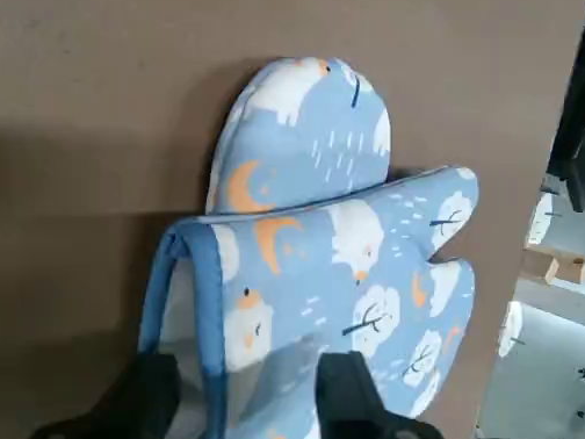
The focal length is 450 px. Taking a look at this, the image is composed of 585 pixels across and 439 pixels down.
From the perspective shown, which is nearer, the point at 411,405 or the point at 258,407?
the point at 258,407

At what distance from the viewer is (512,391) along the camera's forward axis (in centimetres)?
283.8

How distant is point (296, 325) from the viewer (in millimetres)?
177

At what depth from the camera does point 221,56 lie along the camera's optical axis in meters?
0.18

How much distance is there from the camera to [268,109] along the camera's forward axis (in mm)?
175

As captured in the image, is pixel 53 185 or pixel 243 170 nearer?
pixel 53 185

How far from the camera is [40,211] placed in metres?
0.15

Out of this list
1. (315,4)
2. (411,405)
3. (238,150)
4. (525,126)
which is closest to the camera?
(238,150)

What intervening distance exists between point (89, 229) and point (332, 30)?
143 mm

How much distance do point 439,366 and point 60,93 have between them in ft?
0.92

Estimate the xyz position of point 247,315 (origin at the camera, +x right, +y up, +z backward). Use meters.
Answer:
(-0.016, -0.033, -0.155)

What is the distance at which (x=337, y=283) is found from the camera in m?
0.19

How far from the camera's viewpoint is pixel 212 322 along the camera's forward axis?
14.4 centimetres

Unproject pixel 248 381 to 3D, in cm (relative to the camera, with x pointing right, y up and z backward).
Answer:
(-1.6, -5.9, -16.1)

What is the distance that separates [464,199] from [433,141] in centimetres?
4.7

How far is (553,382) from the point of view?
11.241 ft

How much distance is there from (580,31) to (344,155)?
0.34 meters

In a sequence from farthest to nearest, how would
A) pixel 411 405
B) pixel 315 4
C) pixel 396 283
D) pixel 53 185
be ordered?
pixel 411 405, pixel 396 283, pixel 315 4, pixel 53 185

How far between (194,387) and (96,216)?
7.1 centimetres

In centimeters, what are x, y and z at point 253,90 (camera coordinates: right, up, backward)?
(-1.5, 5.0, -17.5)

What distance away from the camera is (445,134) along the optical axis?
30.0 centimetres

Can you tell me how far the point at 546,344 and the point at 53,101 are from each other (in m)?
3.59

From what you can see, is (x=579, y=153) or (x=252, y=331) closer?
(x=252, y=331)
